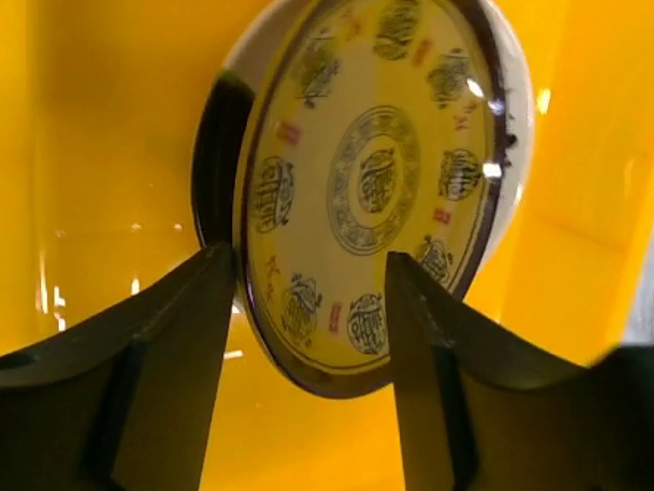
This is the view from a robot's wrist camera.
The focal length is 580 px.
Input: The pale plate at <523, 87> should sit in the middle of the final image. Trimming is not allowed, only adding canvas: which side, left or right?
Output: Right.
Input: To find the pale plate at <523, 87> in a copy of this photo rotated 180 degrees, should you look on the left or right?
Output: Left.
